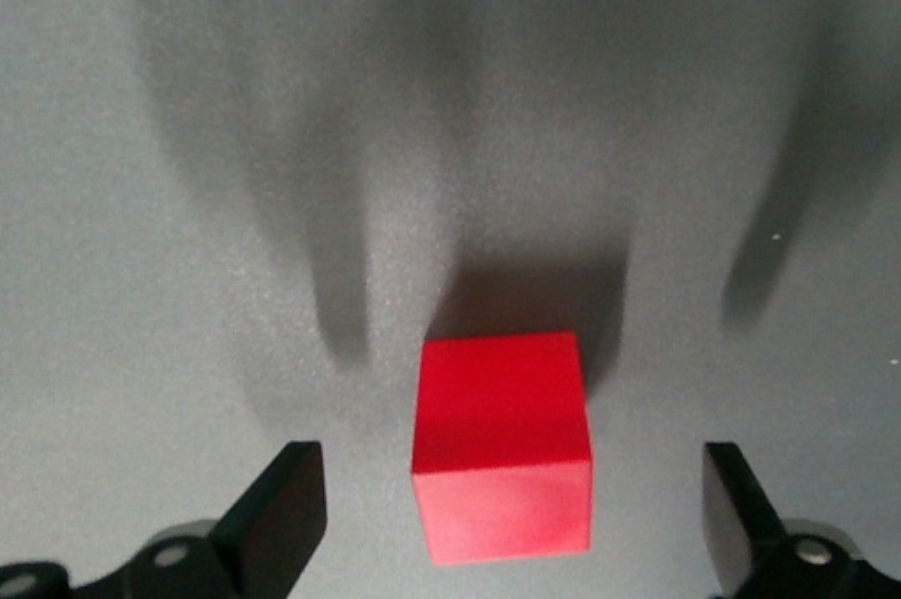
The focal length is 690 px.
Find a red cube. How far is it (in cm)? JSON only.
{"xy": [501, 473], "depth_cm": 13.1}
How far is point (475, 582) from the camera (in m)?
0.230
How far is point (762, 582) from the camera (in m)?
0.099
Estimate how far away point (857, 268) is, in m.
0.159
